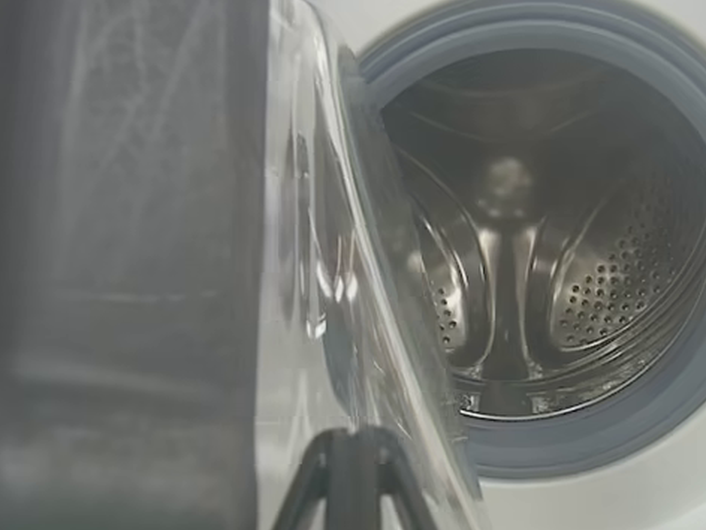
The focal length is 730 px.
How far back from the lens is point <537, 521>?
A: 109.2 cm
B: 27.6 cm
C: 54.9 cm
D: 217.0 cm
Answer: C: 54.9 cm
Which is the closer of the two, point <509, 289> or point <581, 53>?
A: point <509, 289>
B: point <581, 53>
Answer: B: point <581, 53>
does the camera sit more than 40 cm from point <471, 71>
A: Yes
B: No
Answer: A: Yes
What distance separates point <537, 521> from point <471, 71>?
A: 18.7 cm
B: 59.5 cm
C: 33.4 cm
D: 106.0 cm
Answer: C: 33.4 cm
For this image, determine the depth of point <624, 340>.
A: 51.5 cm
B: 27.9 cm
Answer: A: 51.5 cm
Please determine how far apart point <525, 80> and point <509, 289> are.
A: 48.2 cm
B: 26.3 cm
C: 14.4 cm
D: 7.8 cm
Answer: C: 14.4 cm
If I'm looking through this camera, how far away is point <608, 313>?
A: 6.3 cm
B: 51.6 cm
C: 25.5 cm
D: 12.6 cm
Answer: B: 51.6 cm
